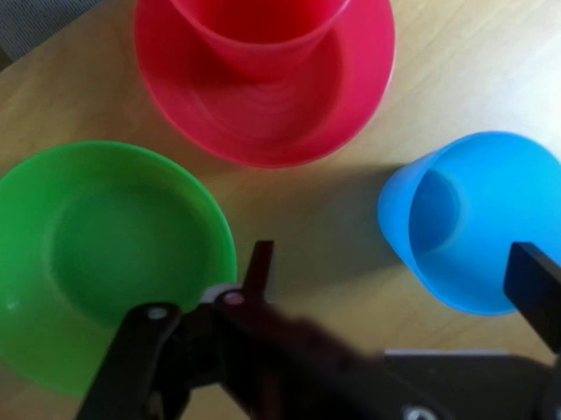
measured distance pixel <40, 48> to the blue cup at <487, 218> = 260 millimetres
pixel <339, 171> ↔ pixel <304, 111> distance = 40 millimetres
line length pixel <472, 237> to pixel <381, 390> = 192 millimetres
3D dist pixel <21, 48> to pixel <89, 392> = 1115 millimetres
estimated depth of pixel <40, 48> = 240 millimetres
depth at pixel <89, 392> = 85 millimetres
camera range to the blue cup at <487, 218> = 232 millimetres
